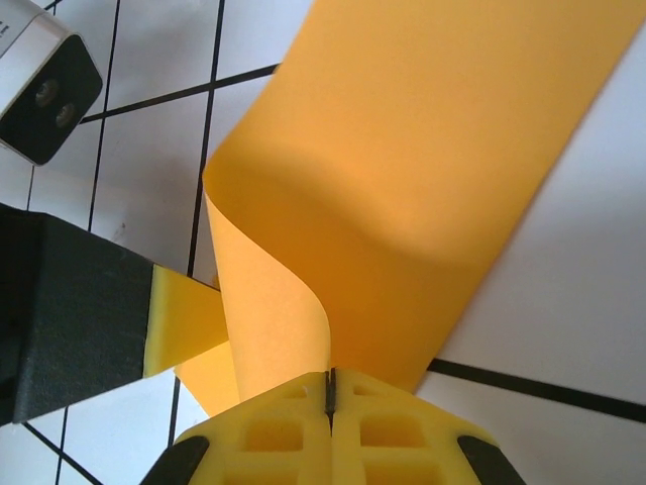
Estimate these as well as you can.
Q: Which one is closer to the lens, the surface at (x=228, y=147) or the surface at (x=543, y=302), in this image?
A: surface at (x=543, y=302)
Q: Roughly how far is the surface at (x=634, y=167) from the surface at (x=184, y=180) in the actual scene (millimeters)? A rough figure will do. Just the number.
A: 167
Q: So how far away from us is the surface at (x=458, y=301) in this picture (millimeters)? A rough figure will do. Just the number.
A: 109
